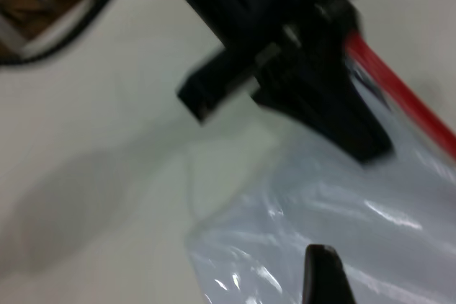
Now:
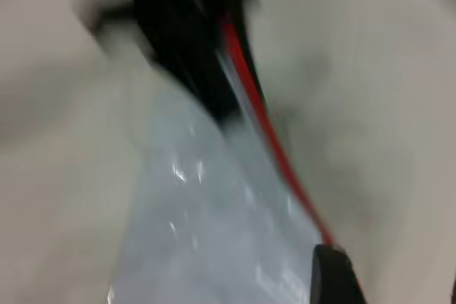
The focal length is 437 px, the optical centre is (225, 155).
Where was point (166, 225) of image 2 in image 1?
out of view
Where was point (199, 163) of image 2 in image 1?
hidden
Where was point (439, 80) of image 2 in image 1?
out of view
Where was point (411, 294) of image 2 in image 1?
out of view
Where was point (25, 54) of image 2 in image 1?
[67, 145]
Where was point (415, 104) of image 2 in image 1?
out of view
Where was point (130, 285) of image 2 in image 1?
out of view
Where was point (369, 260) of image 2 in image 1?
out of view
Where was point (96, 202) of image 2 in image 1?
out of view
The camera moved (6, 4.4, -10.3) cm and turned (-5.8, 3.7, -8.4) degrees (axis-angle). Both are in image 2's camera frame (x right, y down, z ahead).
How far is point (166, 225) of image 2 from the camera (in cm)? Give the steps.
Same point in image 1: out of view, so can't triangulate
Depth by eye ≈ 41.4 cm
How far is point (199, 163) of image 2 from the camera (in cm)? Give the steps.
Same point in image 1: hidden, so can't triangulate
Depth by eye ≈ 43.1 cm
